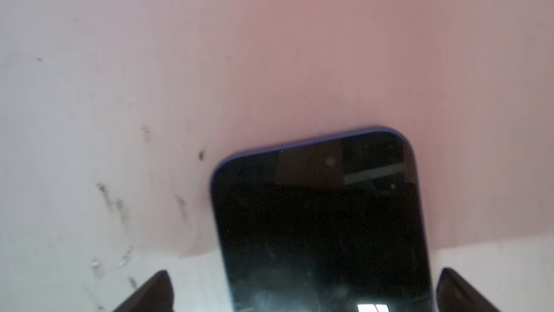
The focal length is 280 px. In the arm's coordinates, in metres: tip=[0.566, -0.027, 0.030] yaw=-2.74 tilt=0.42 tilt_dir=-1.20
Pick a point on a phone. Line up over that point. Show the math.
Phone: pixel (317, 206)
Spot straight below the gripper: (308, 265)
Gap right in the picture ~ 0.004 m
Gap up in the picture ~ 0.021 m
Picture right, in the arm's axes = (cos(yaw), sin(yaw)) = (cos(-2.74), sin(-2.74)) = (-0.920, -0.391)
Picture up, in the arm's axes = (-sin(yaw), cos(yaw)) = (0.391, -0.920)
Move = gap right * picture right + gap up * picture up = 0.004 * (-0.920, -0.391) + 0.021 * (0.391, -0.920) = (0.005, -0.021) m
Target = tip + move = (0.566, -0.027) + (0.005, -0.021) = (0.571, -0.048) m
Length of the move = sqrt(0.005**2 + (-0.021)**2) = 0.022 m
Lined up before the move (within 0.02 m)? 0.022 >= 0.02, so no
